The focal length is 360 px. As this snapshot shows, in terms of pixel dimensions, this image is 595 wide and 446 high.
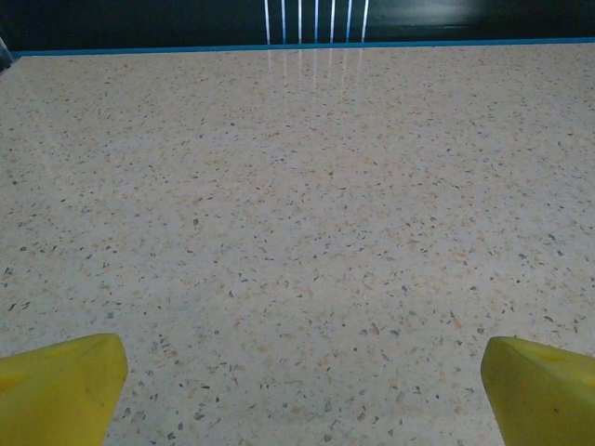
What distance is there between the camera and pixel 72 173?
0.25 m

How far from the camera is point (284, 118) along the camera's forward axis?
296 millimetres

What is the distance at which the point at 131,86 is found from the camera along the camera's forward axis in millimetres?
336

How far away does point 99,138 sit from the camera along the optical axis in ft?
0.92

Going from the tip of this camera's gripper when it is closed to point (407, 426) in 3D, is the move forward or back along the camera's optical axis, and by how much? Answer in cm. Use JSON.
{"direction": "forward", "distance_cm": 5.2}

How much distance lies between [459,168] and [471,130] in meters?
0.05

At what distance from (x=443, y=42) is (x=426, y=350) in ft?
1.26

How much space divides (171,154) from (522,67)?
1.130 feet

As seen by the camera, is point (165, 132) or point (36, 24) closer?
point (165, 132)

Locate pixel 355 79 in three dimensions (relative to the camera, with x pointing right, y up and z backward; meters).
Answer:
(0.055, 0.135, -0.340)

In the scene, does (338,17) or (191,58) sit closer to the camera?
(191,58)

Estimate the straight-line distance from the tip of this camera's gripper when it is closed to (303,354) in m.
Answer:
0.08

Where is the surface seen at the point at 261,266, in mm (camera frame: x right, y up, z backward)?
(-20, -24, -199)

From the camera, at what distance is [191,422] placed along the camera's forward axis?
0.483ft

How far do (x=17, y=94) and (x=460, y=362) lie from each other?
16.28 inches

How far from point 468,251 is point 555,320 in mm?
52

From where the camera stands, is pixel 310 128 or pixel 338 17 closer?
pixel 310 128

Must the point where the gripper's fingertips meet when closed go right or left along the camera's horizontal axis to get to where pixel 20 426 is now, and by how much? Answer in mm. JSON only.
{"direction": "left", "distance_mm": 49}

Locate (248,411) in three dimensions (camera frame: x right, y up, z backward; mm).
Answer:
(-20, -79, -150)

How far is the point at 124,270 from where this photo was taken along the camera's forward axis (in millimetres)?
197

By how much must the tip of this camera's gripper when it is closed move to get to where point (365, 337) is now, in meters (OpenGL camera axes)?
(0.031, -0.020, -0.078)

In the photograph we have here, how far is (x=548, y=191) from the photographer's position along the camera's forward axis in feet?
0.77

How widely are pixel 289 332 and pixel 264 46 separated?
13.43 inches

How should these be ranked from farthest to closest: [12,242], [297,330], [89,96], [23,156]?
1. [89,96]
2. [23,156]
3. [12,242]
4. [297,330]

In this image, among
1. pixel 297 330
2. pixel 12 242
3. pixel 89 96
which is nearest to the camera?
pixel 297 330

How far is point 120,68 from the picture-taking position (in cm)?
36.3

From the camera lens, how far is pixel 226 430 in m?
0.14
